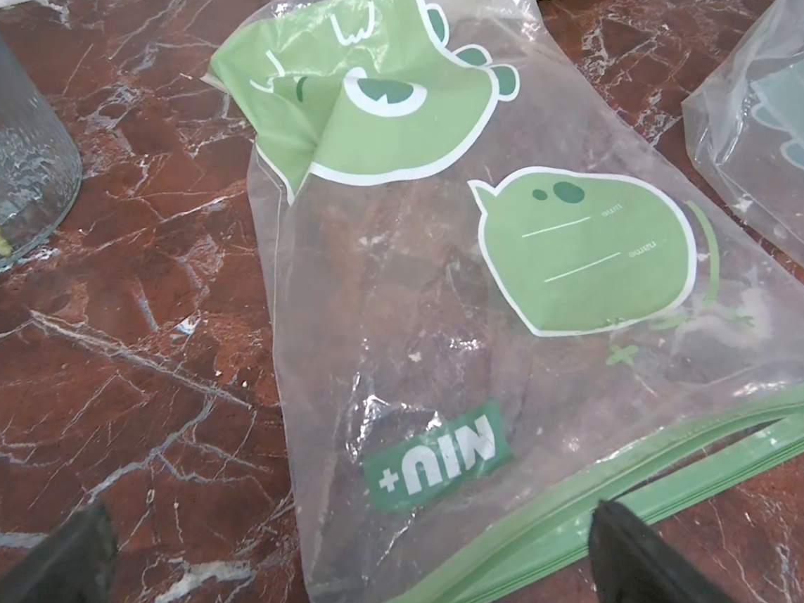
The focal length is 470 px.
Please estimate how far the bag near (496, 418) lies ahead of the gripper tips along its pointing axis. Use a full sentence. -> Projected onto the approach axis, the distance from the fingertips to the bag near (496, 418) comes to 101 mm.
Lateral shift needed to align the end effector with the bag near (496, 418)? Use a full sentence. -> The left/right displacement of the bag near (496, 418) relative to the tool tip is 67 mm to the right.
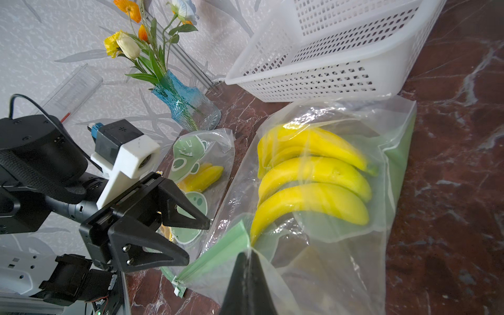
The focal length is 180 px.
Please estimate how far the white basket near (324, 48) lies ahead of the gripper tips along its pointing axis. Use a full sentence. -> Projected onto the approach axis, the distance from the fingertips to the white basket near (324, 48) comes to 392 mm.
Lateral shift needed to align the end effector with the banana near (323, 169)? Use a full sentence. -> The left/right displacement of the banana near (323, 169) relative to the tool tip is 86 mm to the right.
